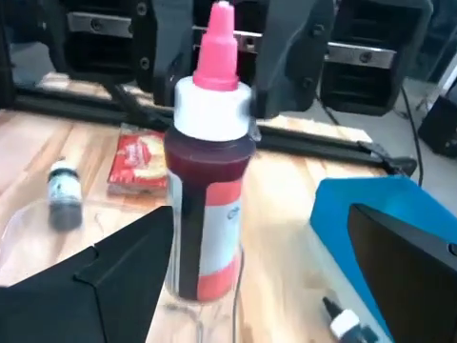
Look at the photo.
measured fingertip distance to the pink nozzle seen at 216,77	5cm.
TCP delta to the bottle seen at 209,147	2cm to the left, 3cm up, 0cm back.
